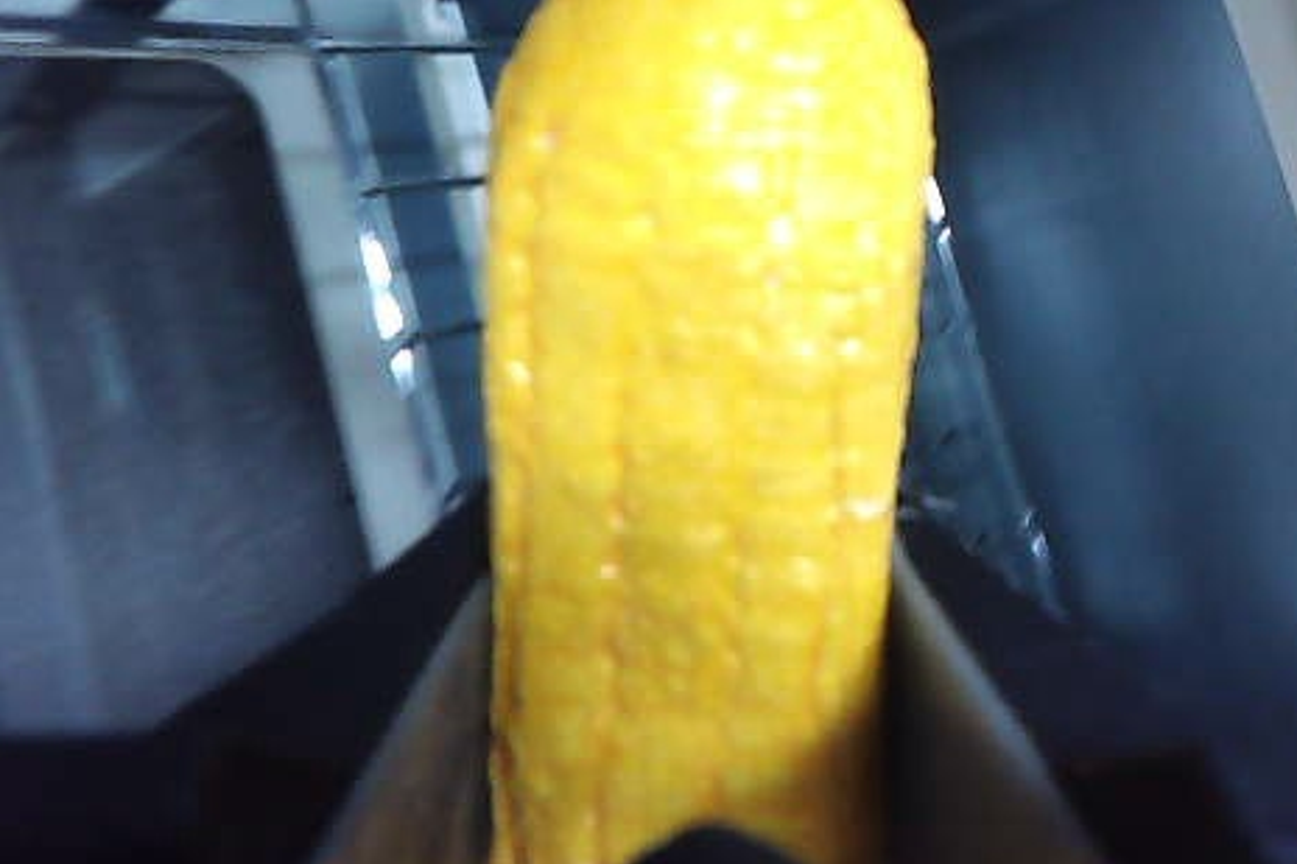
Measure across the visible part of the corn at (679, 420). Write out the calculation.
Real size ~ 3.4 cm
Edges: (491, 413), (901, 430)
Apparent size = sqrt((901 - 491)**2 + (430 - 413)**2) = 410 px
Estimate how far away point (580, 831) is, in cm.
10.4
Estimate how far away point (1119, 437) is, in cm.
44.1
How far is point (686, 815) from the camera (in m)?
0.102
